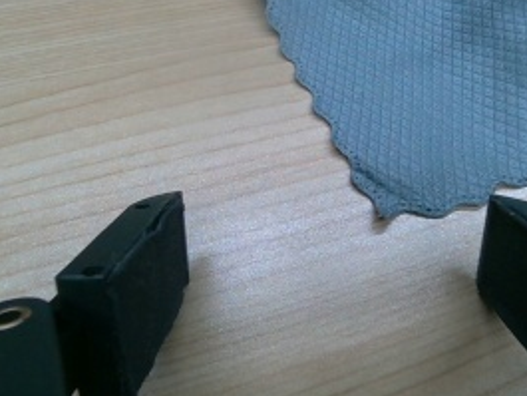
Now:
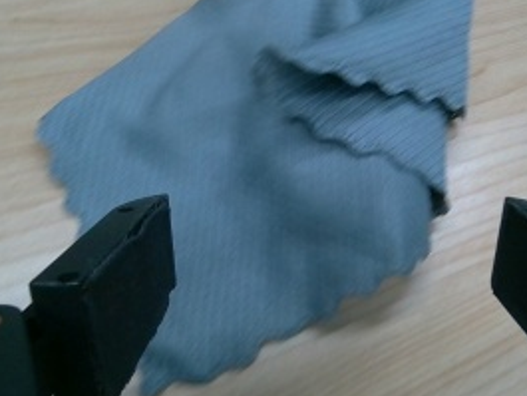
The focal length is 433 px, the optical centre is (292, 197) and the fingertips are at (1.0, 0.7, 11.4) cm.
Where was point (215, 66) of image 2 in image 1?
out of view
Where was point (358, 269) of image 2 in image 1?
out of view
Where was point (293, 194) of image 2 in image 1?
[525, 46]
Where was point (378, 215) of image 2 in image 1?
out of view
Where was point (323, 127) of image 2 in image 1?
out of view
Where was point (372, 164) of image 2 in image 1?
out of view
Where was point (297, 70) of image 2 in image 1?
out of view
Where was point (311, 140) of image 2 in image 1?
out of view
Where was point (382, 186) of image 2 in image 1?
out of view
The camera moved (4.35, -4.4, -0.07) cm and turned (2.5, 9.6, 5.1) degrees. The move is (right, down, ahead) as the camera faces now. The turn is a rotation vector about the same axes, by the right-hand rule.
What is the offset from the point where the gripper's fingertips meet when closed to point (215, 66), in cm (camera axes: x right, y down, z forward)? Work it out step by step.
Match in image 1: out of view, so can't triangulate
Depth ≈ 17.3 cm
Right of the camera = (x − centre x) × depth ÷ focal length = (215 − 292) × 17.3 ÷ 433 = -3.1 cm
Down from the camera = (y − centre y) × depth ÷ focal length = (66 − 197) × 17.3 ÷ 433 = -5.2 cm
Offset = (right, down, depth) − fingertips = (-3.1, -5.2, 17.3) − (1.0, 0.7, 11.4) = (-4.1, -5.9, 5.9) cm
Would closing now pinch that exact spot? no
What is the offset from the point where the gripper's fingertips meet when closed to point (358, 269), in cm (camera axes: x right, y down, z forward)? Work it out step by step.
Match in image 1: out of view, so can't triangulate
Depth ≈ 12.8 cm
Right of the camera = (x − centre x) × depth ÷ focal length = (358 − 292) × 12.8 ÷ 433 = 2.0 cm
Down from the camera = (y − centre y) × depth ÷ focal length = (269 − 197) × 12.8 ÷ 433 = 2.1 cm
Offset = (right, down, depth) − fingertips = (2.0, 2.1, 12.8) − (1.0, 0.7, 11.4) = (1.0, 1.4, 1.4) cm
Would closing now pinch that exact spot? maybe
